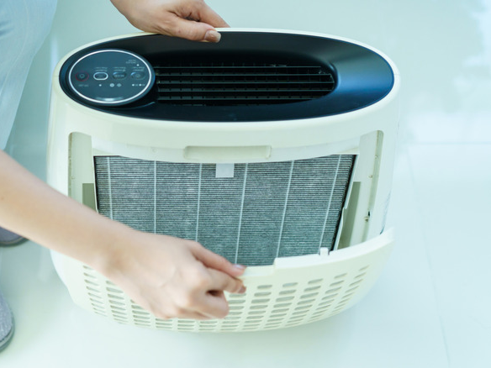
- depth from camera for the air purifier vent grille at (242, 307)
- ~107.8 cm
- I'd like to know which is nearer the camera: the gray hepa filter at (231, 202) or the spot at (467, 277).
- The gray hepa filter at (231, 202)
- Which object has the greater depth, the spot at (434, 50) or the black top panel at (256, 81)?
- The spot at (434, 50)
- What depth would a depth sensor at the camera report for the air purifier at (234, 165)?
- ~104.9 cm
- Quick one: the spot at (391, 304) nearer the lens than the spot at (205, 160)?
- No
